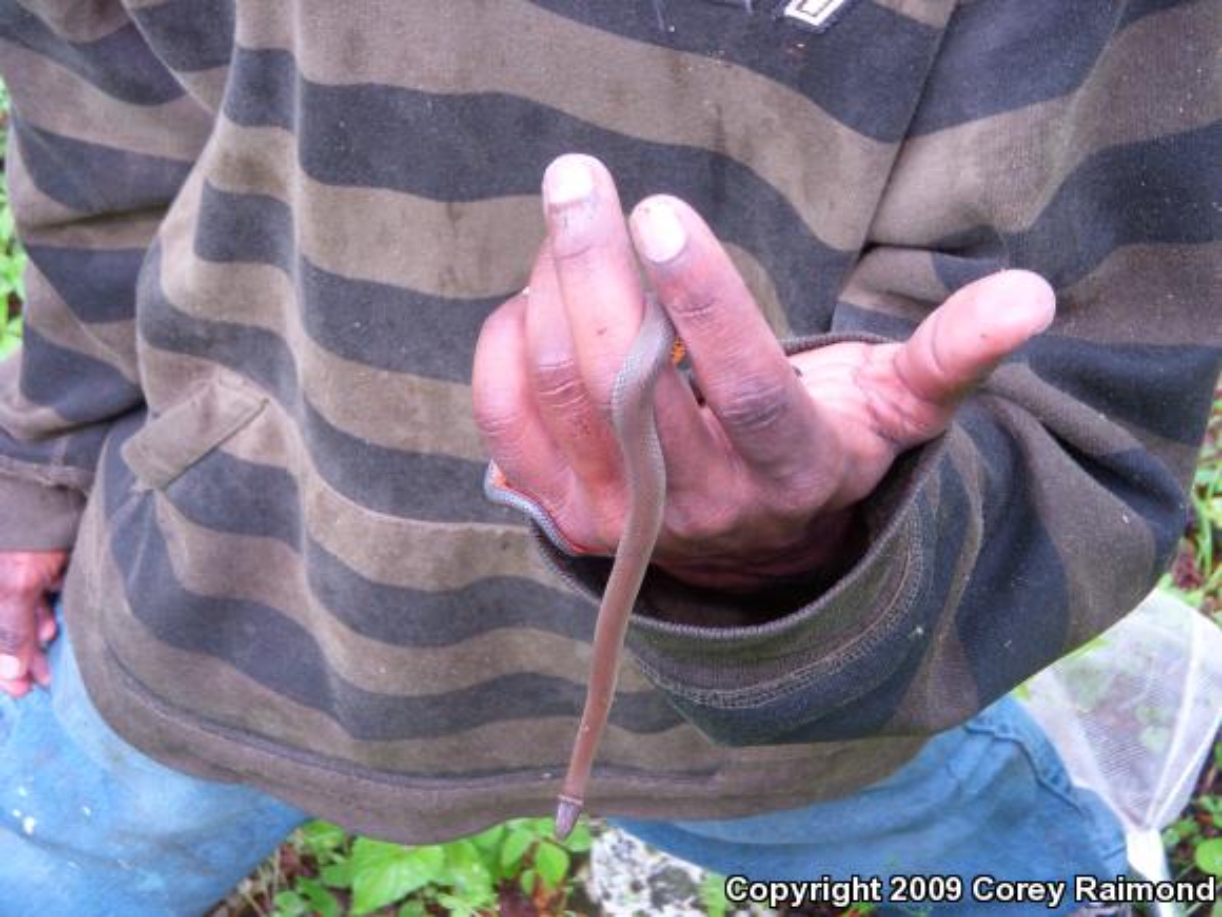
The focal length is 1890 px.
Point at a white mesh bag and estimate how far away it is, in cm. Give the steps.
Pixel: (1136, 715)
Endpoints: (1153, 593), (1161, 909)
Size in pixels = sqrt((1161 - 1153)**2 + (909 - 593)**2) = 316 px
Physical size ~ 15.2 cm
Depth = focal length * physical size / size in pixels = 1890 * 15.2 / 316 = 90.9 cm
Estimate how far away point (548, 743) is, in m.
0.686
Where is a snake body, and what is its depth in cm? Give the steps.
Pixel: (628, 549)
Endpoints: (565, 835), (649, 296)
Size in pixels = sqrt((649 - 565)**2 + (835 - 296)**2) = 546 px
Physical size ~ 12.8 cm
Depth = focal length * physical size / size in pixels = 1890 * 12.8 / 546 = 44.3 cm
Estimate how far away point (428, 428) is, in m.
0.603
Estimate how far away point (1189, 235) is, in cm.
56.1
